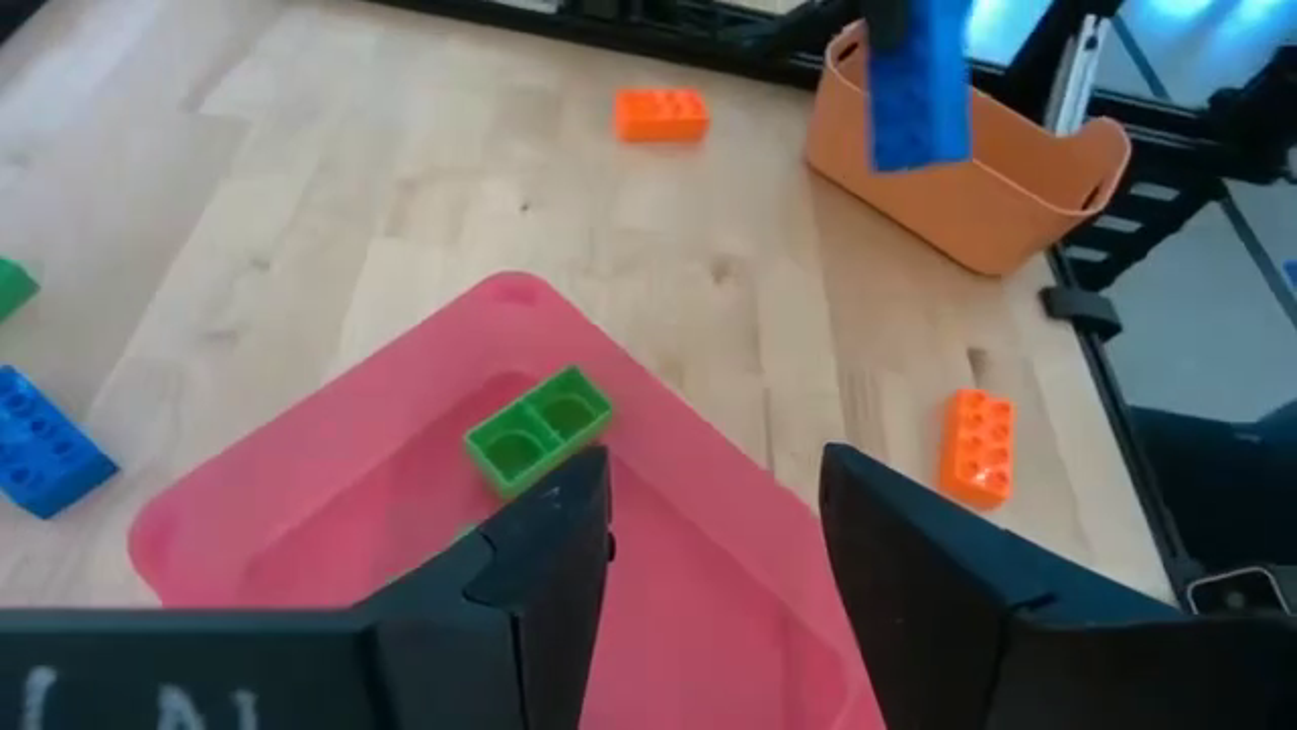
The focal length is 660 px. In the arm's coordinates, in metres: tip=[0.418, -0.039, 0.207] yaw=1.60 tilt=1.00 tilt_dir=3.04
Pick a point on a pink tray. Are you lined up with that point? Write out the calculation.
Pink tray: at (408, 509)
Where the gripper would land if lowered vertically: (578, 706)
Gap right in the image ≈ -0.085 m
Gap up in the image ≈ 0.079 m
Image right, in the arm's axes = (cos(yaw), sin(yaw)) = (cos(1.60), sin(1.60)) = (-0.029, 1.000)
Image up, in the arm's axes = (-sin(yaw), cos(yaw)) = (-1.000, -0.029)
Move = gap right × image right + gap up × image up = -0.085 × (-0.029, 1.000) + 0.079 × (-1.000, -0.029) = (-0.077, -0.087) m
New position = tip + move = (0.418, -0.039) + (-0.077, -0.087) = (0.341, -0.126) m
Distance to move = √((-0.077)² + (-0.087)²) = 0.116 m
Lined up (within 0.02 m)? 0.116 ≥ 0.02, so no
